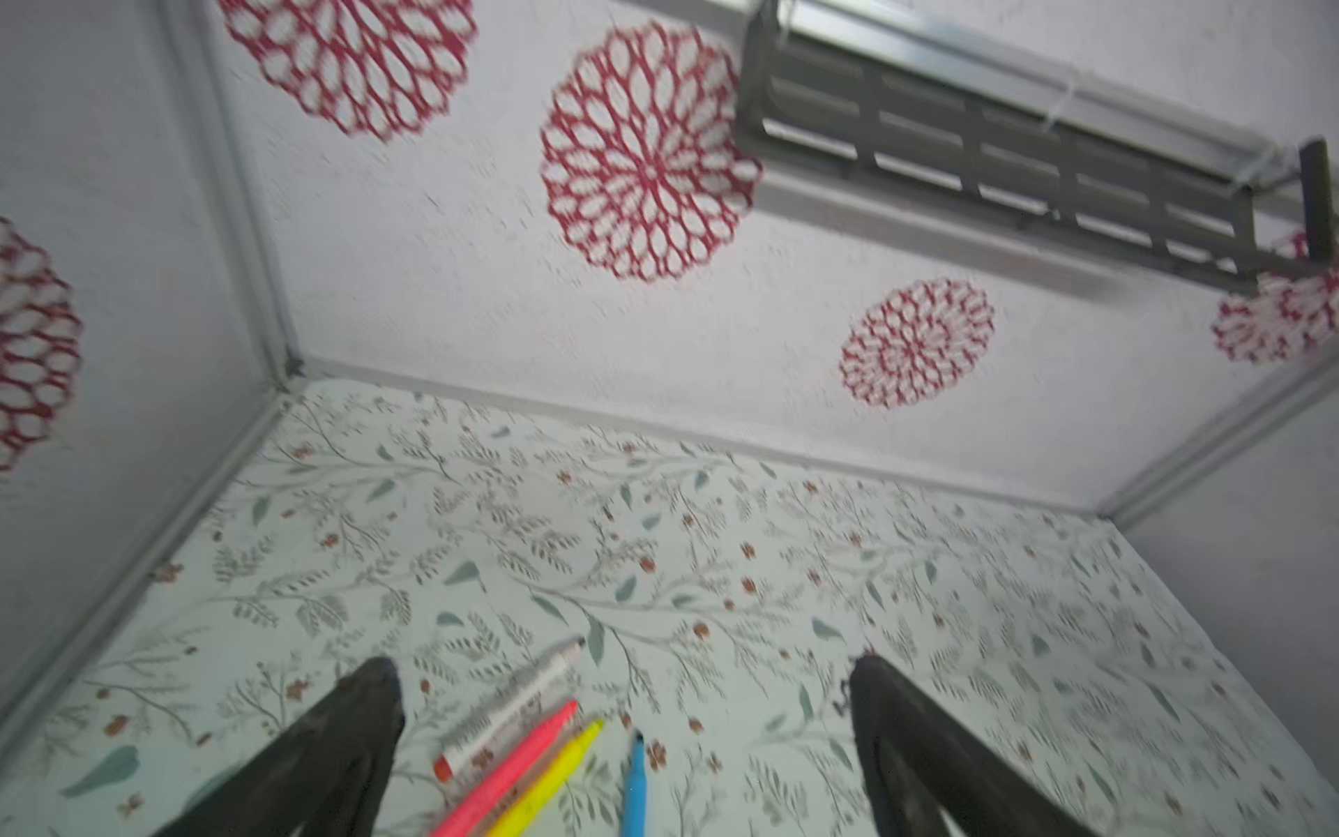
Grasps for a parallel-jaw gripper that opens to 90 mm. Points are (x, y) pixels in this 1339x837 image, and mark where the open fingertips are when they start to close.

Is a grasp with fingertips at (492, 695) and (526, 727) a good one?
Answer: Yes

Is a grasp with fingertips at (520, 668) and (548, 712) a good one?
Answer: Yes

